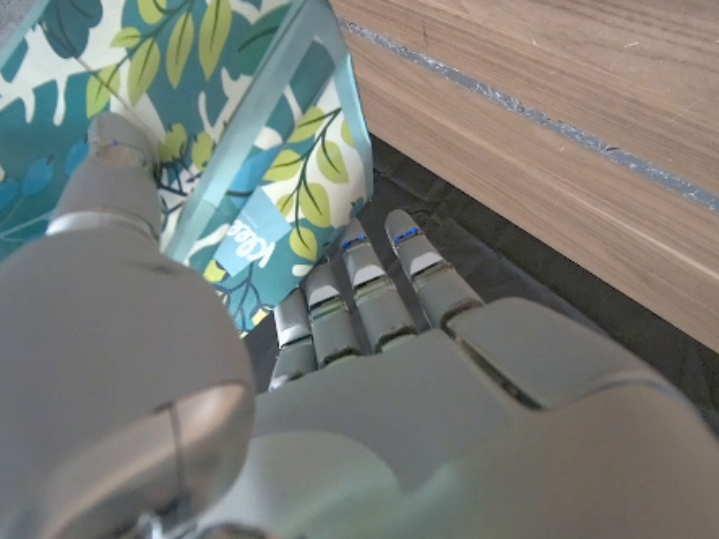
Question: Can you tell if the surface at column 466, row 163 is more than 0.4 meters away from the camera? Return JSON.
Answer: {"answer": true}

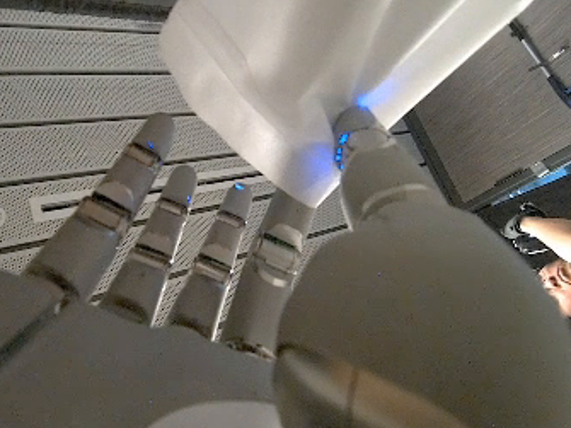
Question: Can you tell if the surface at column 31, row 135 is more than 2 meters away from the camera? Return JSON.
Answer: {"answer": false}

